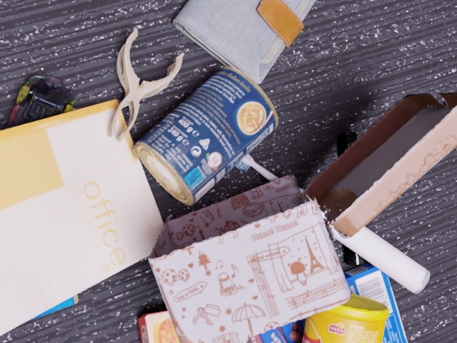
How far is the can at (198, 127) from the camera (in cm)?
60.9
